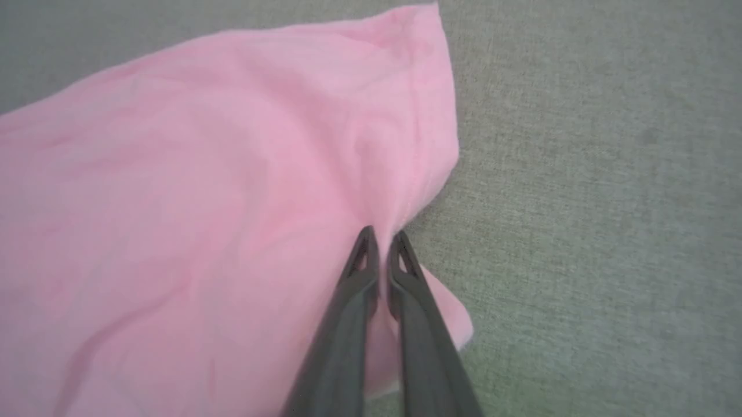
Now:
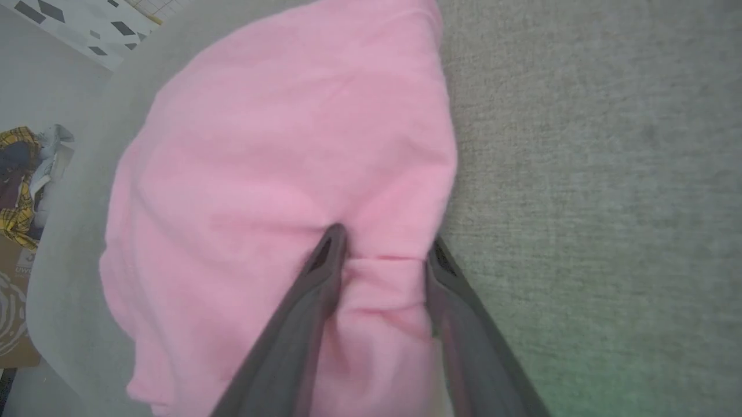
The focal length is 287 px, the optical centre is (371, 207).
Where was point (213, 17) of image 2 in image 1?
[119, 43]
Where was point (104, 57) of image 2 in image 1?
out of view
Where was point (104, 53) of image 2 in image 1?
out of view
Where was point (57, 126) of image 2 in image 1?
out of view
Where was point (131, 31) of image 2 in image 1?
out of view
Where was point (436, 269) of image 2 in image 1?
on the gripper
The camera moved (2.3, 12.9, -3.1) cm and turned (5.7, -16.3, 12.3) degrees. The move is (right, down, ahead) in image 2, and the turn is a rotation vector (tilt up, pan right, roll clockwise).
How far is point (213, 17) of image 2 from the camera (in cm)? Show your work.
Same point in image 1: (119, 43)
Lens distortion: too large to triangulate
Depth by eye: about 27.8 cm
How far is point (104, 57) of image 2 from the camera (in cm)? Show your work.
Same point in image 1: out of view, so can't triangulate
Depth by eye: about 119.1 cm
